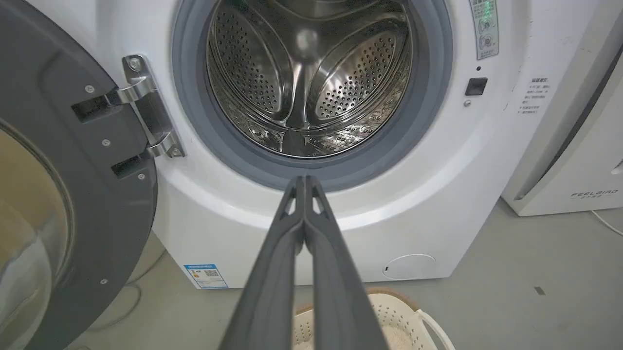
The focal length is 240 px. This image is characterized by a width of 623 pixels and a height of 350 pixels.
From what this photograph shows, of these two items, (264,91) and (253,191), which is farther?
(264,91)

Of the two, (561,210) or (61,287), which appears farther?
(561,210)

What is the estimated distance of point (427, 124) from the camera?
32.5 cm

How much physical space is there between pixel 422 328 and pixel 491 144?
0.313 metres

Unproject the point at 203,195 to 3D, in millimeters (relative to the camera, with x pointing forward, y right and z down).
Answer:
(393, -174, 45)

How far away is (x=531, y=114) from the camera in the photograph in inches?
11.65

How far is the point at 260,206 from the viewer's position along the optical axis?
422mm

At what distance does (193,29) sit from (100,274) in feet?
1.077

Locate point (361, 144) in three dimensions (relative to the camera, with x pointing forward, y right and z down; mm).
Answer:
(432, 96, -44)

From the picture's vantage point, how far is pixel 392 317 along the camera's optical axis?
426 mm

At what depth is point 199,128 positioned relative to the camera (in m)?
0.326

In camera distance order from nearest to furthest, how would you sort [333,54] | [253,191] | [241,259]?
[253,191]
[241,259]
[333,54]

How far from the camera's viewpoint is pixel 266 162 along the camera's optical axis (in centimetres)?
41.3

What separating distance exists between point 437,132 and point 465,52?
4.18 inches

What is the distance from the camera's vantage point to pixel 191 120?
1.046 feet

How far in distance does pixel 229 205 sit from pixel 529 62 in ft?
1.498

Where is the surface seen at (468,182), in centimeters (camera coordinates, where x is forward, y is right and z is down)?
(36.4, 24.7, 2.1)

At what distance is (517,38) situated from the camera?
0.816 ft

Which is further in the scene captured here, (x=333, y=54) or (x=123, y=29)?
(x=333, y=54)

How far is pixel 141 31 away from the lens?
256 millimetres

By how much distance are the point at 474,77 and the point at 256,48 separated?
0.519 m

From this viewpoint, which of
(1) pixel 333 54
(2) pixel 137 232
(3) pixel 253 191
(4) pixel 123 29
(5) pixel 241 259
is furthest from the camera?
(1) pixel 333 54

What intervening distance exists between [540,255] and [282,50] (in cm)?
88.1
